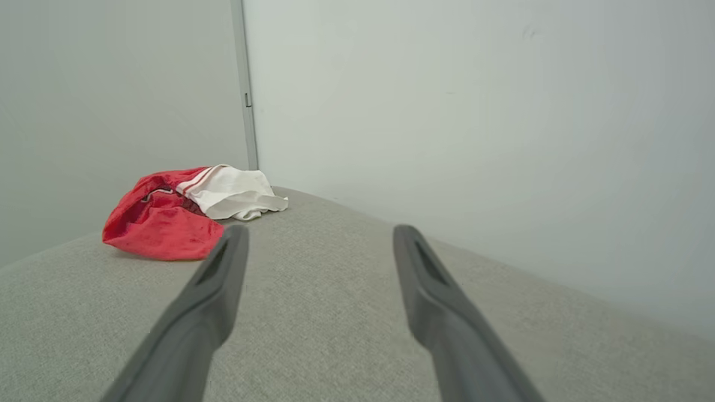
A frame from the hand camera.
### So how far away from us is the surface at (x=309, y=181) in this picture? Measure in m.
0.892

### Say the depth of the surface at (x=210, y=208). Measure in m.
0.459

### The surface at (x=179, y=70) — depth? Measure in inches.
31.0

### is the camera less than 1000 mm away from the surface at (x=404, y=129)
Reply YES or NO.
YES

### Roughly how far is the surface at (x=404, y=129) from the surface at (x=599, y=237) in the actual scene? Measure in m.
0.344

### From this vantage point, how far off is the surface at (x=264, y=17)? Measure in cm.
84.6

